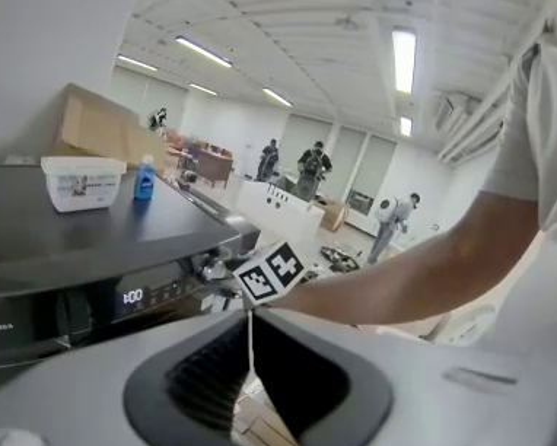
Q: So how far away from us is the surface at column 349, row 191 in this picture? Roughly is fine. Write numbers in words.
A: five hundred twenty-two centimetres
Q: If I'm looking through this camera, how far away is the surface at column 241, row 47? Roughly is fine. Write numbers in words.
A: three hundred eighteen centimetres
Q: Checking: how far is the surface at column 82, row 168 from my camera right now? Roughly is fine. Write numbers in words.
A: thirty centimetres
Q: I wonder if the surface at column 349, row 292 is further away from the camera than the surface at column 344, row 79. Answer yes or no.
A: no
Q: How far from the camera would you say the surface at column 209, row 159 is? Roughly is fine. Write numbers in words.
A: four hundred fifty-six centimetres
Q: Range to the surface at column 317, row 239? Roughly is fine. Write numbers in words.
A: four hundred nineteen centimetres
